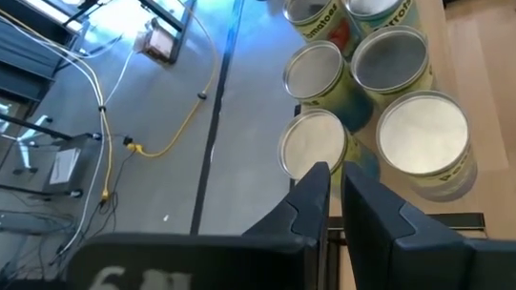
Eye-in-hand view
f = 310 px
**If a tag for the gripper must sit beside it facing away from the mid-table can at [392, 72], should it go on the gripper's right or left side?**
left

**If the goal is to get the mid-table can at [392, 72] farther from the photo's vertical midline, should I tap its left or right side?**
left

